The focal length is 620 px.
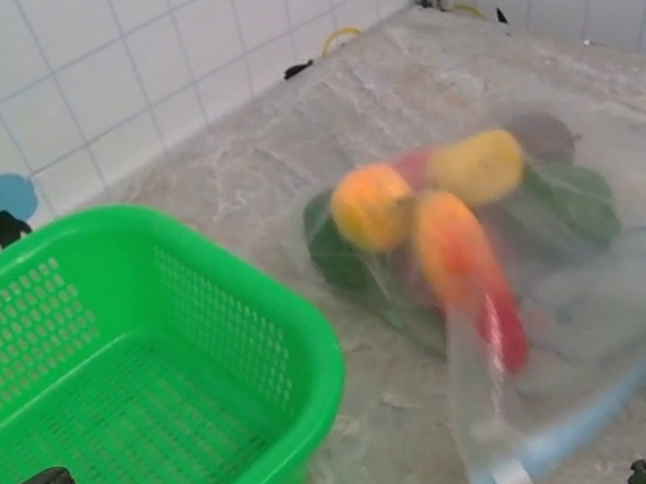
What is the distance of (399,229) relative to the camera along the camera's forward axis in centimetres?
37.5

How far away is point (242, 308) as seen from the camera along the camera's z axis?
1.194 ft

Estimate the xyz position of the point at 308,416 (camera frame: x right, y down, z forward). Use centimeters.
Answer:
(-0.7, 8.0, 28.2)

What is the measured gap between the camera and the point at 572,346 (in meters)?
0.379

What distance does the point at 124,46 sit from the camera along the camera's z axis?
0.633 m

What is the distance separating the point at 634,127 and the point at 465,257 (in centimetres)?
32.1

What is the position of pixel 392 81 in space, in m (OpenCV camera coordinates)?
(0.078, -0.177, 0.702)

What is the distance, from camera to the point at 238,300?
1.192 feet

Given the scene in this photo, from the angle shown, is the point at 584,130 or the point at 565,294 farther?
the point at 584,130

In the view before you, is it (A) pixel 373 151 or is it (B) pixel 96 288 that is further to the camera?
(A) pixel 373 151

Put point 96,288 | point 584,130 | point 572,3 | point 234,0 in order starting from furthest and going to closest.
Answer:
point 572,3 > point 234,0 > point 584,130 > point 96,288

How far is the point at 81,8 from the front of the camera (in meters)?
0.593

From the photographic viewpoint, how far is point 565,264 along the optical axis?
40.8 cm

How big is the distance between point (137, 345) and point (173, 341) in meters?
0.031

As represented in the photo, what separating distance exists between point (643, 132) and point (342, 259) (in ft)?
1.030

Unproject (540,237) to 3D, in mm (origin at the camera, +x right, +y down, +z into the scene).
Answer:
(142, -3, 403)

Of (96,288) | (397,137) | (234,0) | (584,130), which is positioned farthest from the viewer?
(234,0)

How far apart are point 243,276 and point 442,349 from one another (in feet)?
0.484

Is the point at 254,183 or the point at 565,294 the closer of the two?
the point at 565,294

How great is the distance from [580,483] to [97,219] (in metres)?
0.346

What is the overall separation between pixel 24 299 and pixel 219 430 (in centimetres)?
15.9

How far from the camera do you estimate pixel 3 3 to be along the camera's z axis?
545mm

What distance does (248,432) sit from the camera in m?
0.390
